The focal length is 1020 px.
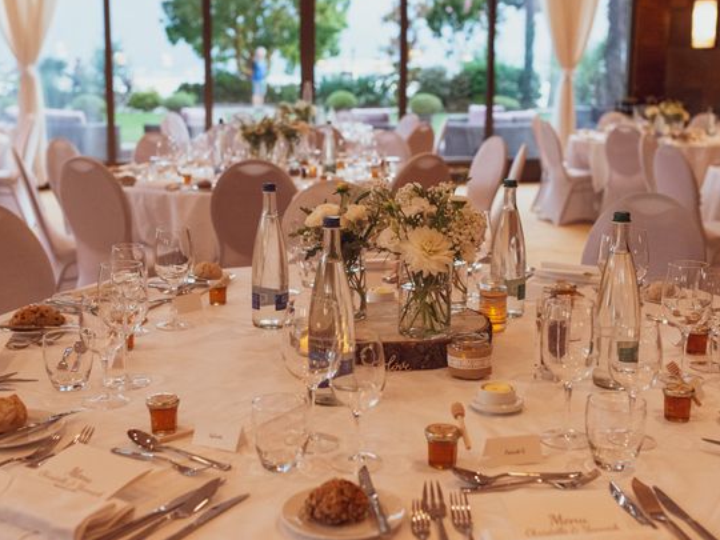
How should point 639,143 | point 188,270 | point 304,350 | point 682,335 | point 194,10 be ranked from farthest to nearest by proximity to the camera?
1. point 194,10
2. point 639,143
3. point 188,270
4. point 682,335
5. point 304,350

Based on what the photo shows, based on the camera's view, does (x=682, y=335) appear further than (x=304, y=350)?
Yes

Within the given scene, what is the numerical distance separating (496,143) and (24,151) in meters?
5.23

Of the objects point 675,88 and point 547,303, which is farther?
point 675,88

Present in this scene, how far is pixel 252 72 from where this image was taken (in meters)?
11.5

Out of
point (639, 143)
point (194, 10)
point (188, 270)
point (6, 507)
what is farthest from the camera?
point (194, 10)

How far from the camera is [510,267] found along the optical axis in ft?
9.18

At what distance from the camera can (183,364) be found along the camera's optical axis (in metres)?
2.33

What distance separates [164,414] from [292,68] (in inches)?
397

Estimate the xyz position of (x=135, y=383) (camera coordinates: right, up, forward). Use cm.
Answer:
(-48, -24, 219)

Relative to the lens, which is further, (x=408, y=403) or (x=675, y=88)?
(x=675, y=88)

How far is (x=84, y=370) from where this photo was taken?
2.15m

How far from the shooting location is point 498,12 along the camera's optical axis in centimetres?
1211

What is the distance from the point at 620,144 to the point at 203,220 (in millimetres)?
4556

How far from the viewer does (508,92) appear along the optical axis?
1237 centimetres

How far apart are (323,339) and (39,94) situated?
10045 mm

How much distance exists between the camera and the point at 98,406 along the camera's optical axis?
2.05 meters

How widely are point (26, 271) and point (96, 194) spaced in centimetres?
173

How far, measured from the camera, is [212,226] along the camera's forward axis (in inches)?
208

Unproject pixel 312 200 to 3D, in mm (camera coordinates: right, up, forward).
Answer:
(-178, 261, 3862)

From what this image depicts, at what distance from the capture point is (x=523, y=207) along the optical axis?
10613 mm

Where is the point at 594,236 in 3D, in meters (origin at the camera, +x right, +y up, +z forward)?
(0.83, 0.12, 3.64)

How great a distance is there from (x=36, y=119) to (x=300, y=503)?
9888 millimetres
